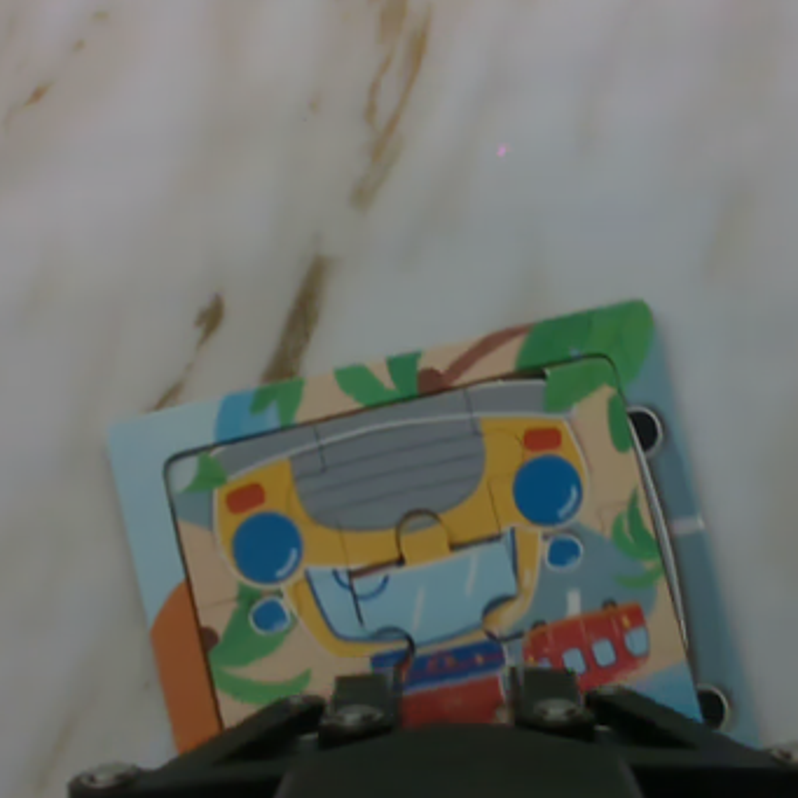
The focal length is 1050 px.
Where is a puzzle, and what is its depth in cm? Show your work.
Position in the image: (399, 513)
Edge pixels: (153, 623), (694, 501)
Size in pixels = √((694 - 153)² + (623 - 501)²) = 555 px
Physical size ≈ 14.5 cm
Distance from the camera = focal length × physical size / size in pixels = 1050 × 14.5 / 555 = 27.4 cm
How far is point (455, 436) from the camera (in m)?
0.28
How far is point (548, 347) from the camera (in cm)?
28.0
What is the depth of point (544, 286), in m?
0.28
